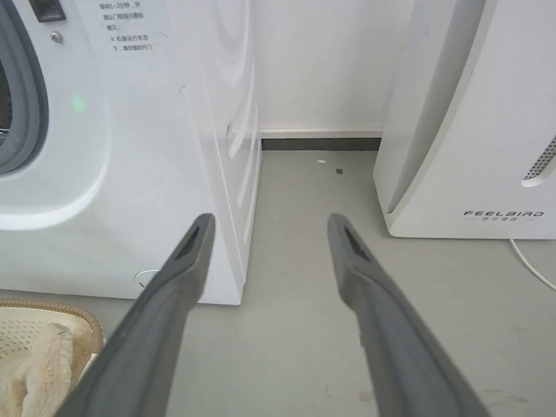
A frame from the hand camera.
Please compare the point at (x=244, y=202) and the point at (x=49, y=362) and say which is nearer to the camera. point at (x=49, y=362)
Please compare the point at (x=255, y=105) and the point at (x=69, y=166) and say which is nearer to the camera. point at (x=69, y=166)
Please compare the point at (x=22, y=83) and the point at (x=431, y=14) and say which is nearer to the camera. point at (x=22, y=83)
Looking at this photo, what's the depth of the point at (x=29, y=150), in inches? 11.6
What is the direct line distance between the point at (x=244, y=202) and the point at (x=22, y=83), in inches? 13.5
